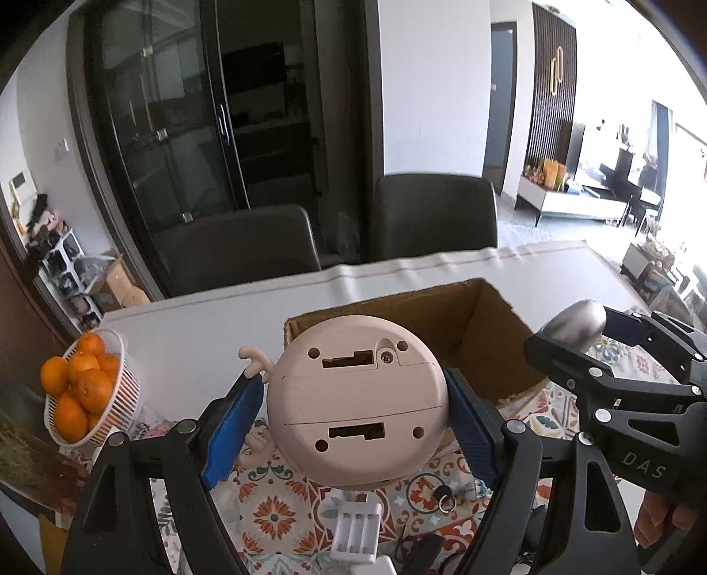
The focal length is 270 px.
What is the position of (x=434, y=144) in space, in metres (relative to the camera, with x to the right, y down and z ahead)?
(0.424, -0.794, 1.171)

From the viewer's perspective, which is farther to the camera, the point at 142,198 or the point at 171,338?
the point at 142,198

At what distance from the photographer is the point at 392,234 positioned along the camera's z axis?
0.731 m

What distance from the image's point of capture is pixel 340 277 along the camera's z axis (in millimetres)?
542

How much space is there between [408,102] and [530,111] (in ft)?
5.866

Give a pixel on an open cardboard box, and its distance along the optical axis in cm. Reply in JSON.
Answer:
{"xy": [469, 327], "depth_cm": 33.7}

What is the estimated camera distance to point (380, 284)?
52.7cm

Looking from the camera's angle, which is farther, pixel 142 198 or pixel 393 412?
pixel 142 198

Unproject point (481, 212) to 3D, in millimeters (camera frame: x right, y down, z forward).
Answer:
(389, -262, 710)

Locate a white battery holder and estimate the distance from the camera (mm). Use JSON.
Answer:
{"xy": [356, 531], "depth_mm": 216}

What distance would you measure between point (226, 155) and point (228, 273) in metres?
0.908

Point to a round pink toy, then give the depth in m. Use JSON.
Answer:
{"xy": [358, 398], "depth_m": 0.091}

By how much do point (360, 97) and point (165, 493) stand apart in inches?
59.27

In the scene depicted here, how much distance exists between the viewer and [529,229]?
81.94 inches

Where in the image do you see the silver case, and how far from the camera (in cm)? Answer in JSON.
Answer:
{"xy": [572, 325], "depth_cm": 10.7}

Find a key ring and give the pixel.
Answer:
(438, 487)

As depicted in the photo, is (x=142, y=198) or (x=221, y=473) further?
(x=142, y=198)

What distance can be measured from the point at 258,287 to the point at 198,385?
0.240 meters

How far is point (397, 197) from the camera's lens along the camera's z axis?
2.269 ft

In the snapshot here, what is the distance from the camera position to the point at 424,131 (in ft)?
3.660

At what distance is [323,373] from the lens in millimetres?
95

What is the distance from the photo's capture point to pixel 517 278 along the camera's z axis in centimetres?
52.0
